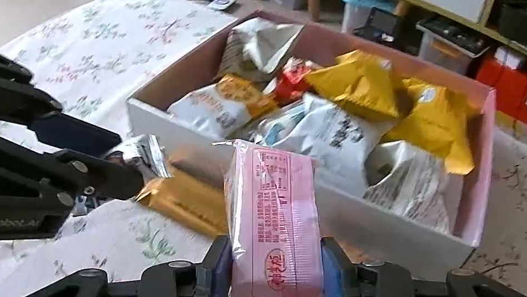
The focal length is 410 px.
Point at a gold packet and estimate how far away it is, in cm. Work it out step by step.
Pixel: (179, 197)
Edge pixels: (178, 222), (199, 180)
Size in the image = sqrt((199 - 178)^2 + (222 - 180)^2) = 47 px
Actual size ≈ 3.2 cm
Depth = focal length * actual size / size in the image = 410 * 3.2 / 47 = 27.9 cm
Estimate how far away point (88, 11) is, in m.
0.466
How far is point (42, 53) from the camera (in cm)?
39.2
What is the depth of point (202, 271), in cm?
10.0
